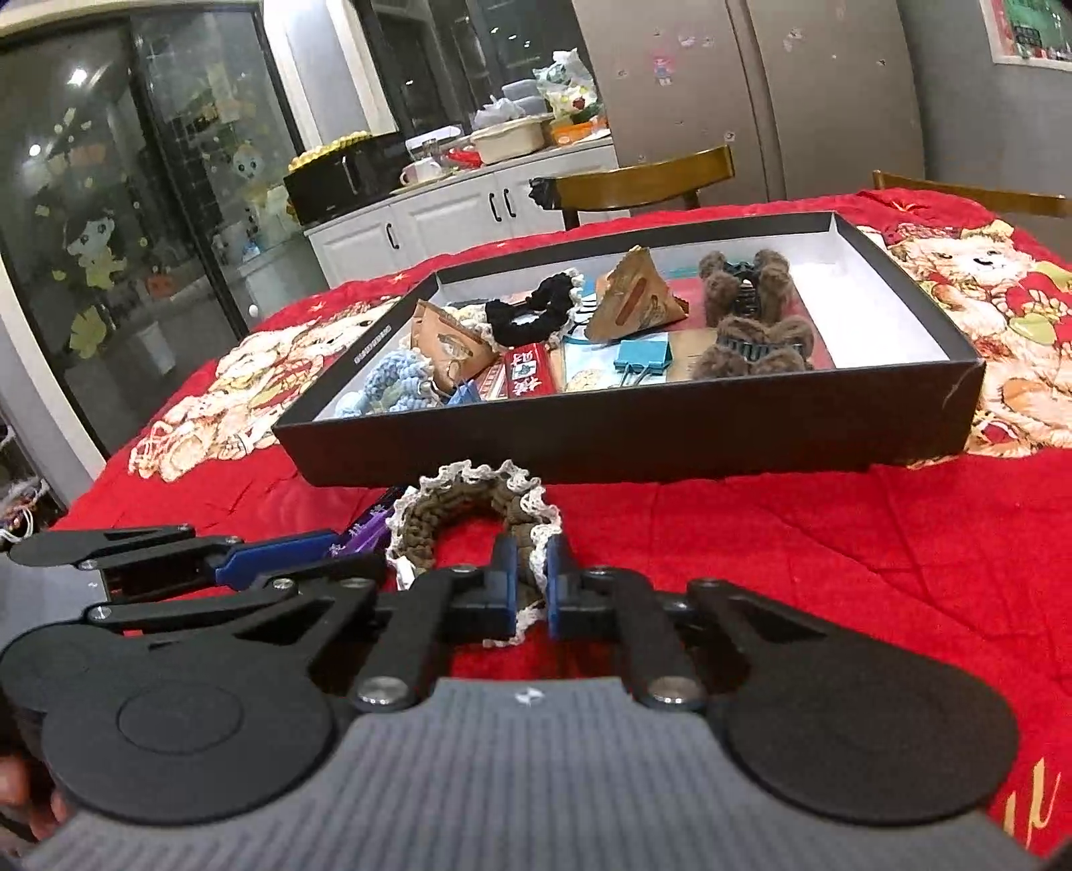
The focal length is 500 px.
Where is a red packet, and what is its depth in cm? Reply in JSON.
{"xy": [530, 376], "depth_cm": 24.9}
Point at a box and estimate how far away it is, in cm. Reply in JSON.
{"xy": [898, 394], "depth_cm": 13.7}
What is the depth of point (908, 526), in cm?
13.2
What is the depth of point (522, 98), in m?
1.702
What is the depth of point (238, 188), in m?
1.699
